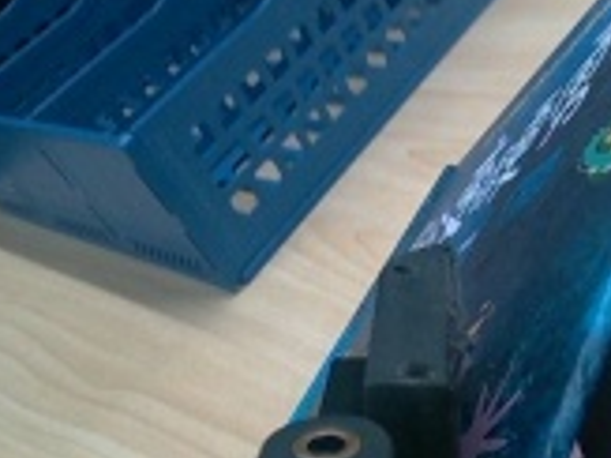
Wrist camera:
what is distance of the surface at (320, 182) to the camera
(Unit: cm)

40.4

what is distance of the surface at (410, 58) to the camera
(Unit: cm)

43.4

what is distance of the surface at (279, 351) to the camera
(Unit: cm)

34.1

what is distance of the surface at (414, 122) to the camera
(Unit: cm)

41.6

